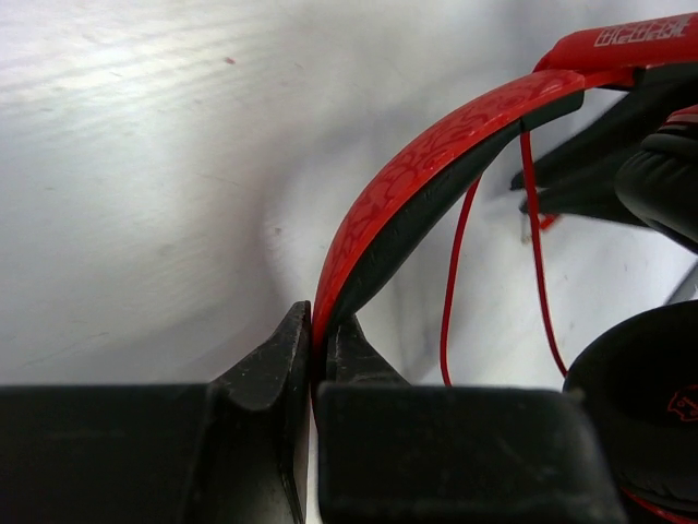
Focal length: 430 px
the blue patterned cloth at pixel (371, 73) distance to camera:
Not in the image.
headband in frame:
1.
estimated depth of the black padded earcup at pixel (644, 382):
15.4 cm.
sensor-to-pixel (542, 137) distance:
26.0 cm.
dist pixel (662, 467) to pixel (110, 266):
18.1 cm.
